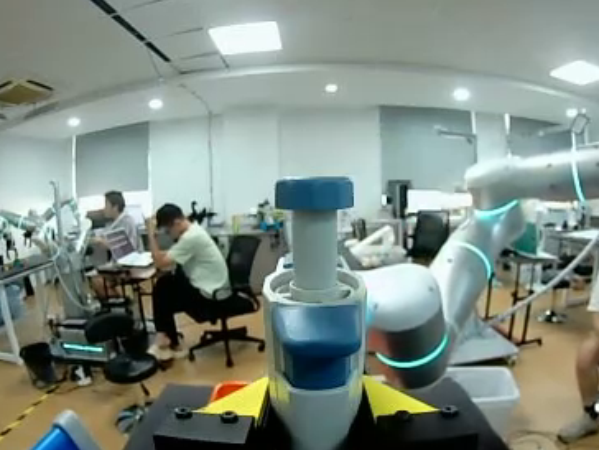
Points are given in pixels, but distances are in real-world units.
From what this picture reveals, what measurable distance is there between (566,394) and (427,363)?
6.579 ft

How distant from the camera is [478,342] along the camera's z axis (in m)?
2.18

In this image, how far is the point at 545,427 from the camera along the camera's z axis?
1251mm

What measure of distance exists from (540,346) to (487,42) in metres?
2.80

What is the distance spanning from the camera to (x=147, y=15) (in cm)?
214.1

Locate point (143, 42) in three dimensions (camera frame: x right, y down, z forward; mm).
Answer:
(-1373, -1630, 2564)

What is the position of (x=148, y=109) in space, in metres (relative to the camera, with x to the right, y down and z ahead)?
(-2.200, -1.709, 4.593)

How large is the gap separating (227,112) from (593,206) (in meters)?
5.72

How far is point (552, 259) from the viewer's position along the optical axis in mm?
2104

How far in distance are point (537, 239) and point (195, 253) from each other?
2.44 metres

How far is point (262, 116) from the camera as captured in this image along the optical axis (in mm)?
5142

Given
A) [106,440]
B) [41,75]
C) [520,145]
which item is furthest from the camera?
[520,145]

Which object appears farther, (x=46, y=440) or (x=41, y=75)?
(x=41, y=75)

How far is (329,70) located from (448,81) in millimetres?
1563

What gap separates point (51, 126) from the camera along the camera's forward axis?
426.7 centimetres

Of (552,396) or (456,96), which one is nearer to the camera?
(552,396)

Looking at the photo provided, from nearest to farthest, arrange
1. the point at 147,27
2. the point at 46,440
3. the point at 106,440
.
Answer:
the point at 46,440
the point at 106,440
the point at 147,27

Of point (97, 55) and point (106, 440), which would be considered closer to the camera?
point (106, 440)

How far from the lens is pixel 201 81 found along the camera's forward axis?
3721 millimetres

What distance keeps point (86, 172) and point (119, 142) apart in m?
0.84

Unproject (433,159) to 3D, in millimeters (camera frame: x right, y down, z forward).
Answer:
(2182, -1103, 5368)

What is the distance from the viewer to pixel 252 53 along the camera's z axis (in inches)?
129.28

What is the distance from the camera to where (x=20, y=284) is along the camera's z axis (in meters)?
3.76
